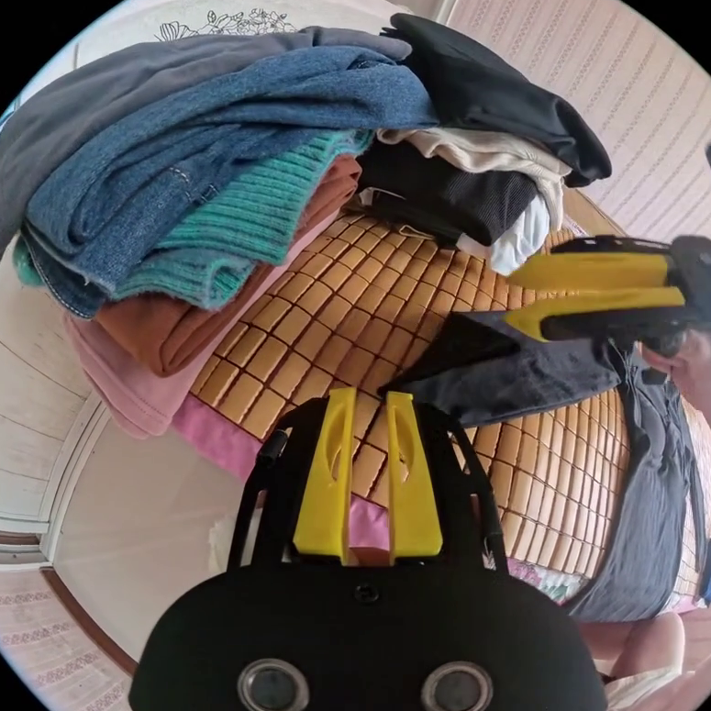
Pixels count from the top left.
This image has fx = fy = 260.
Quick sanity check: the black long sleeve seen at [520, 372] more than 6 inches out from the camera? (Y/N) Y
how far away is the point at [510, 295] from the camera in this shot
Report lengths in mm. 327 millimetres.
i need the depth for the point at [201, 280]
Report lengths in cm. Approximately 12.0 centimetres.
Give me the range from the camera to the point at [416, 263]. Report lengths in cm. It's roughly 32.0 centimetres from the lens.
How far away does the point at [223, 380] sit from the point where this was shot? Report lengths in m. Approximately 0.204 metres.
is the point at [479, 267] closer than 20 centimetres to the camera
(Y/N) N
